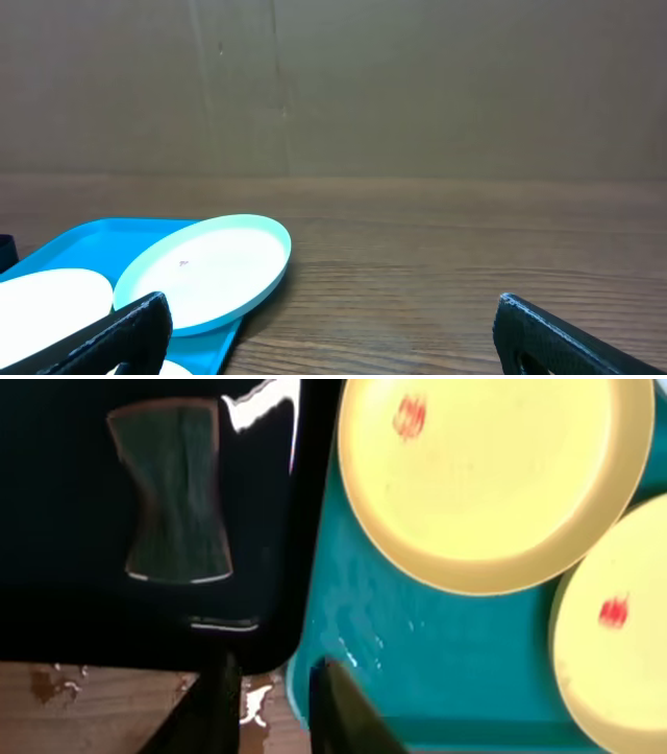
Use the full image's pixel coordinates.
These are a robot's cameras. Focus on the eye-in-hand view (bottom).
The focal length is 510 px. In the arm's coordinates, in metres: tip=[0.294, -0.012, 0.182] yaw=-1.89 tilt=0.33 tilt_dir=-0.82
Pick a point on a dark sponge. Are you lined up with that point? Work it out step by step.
Dark sponge: pixel (173, 492)
Going straight down, the gripper lands at: (220, 510)
Gap right in the picture ≈ -0.023 m
Gap up in the picture ≈ 0.012 m
Picture right, in the arm's axes = (cos(yaw), sin(yaw)) = (cos(-1.89), sin(-1.89)) = (-0.314, -0.949)
Picture up, in the arm's axes = (-sin(yaw), cos(yaw)) = (0.949, -0.314)
Move = gap right × picture right + gap up × picture up = -0.023 × (-0.314, -0.949) + 0.012 × (0.949, -0.314) = (0.019, 0.018) m
Target = tip + move = (0.294, -0.012) + (0.019, 0.018) = (0.313, 0.006) m
Distance to move = √(0.019² + 0.018²) = 0.026 m
Lined up (within 0.02 m)? 0.026 ≥ 0.02, so no
